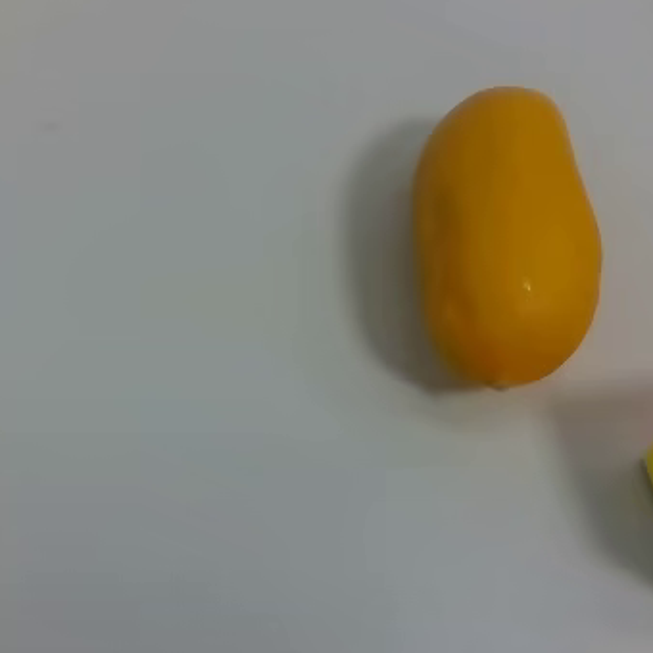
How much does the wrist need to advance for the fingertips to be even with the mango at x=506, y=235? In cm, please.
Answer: Around 16.3 centimeters
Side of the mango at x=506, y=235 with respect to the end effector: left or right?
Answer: Right
